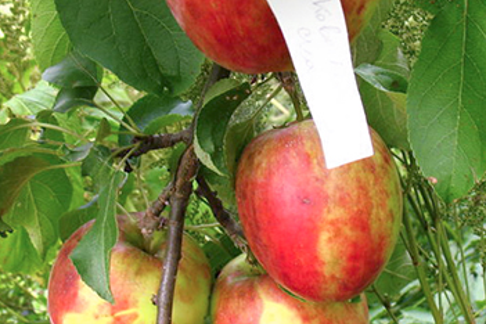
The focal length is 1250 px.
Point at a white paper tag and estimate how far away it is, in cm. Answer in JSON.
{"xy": [317, 51], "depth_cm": 41.5}
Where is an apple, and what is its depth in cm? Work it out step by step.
Position in the image: (317, 212)
Edges: (249, 143), (378, 274)
Apparent size = sqrt((378 - 249)**2 + (274 - 143)**2) = 184 px
Actual size ~ 7.2 cm
Depth = focal length * actual size / apparent size = 1250 * 7.2 / 184 = 48.9 cm
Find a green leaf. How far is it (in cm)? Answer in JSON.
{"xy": [457, 93], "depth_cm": 49.9}
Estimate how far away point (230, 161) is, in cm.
51.8
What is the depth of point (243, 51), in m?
0.43
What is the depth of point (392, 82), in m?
0.53
